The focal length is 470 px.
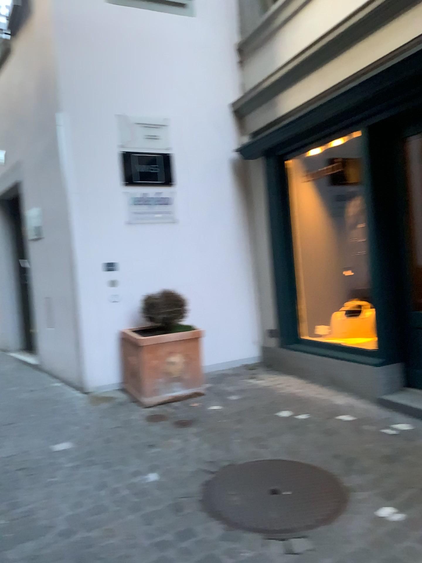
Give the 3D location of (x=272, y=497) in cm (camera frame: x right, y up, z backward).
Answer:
(31, -109, -230)

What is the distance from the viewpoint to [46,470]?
8.92 feet

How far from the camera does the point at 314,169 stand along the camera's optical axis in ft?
15.6

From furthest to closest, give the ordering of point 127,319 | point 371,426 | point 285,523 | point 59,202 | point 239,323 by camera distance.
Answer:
point 239,323 > point 127,319 > point 59,202 > point 371,426 > point 285,523

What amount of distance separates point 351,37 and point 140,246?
2433 mm

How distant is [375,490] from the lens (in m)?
2.27

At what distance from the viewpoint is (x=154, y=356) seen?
385 centimetres

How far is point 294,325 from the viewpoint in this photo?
4.59 m

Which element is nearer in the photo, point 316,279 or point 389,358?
point 389,358

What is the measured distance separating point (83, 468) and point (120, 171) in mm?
2629

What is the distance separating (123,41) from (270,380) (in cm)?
337

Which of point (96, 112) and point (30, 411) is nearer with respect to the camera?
point (30, 411)

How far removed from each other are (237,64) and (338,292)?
255 centimetres

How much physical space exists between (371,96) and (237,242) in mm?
1981

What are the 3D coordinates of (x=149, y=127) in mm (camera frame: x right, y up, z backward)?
(-571, 1391, -4418)

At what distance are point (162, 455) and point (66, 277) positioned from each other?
6.18ft

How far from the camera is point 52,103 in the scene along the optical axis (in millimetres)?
4062

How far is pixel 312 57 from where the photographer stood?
3.64m

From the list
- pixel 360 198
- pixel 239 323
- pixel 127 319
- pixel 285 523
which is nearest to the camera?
pixel 285 523

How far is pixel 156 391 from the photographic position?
3.85 meters

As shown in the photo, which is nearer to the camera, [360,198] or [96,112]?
[360,198]

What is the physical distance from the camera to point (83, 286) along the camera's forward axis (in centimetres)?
421

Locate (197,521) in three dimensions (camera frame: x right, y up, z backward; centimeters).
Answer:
(-6, -112, -214)
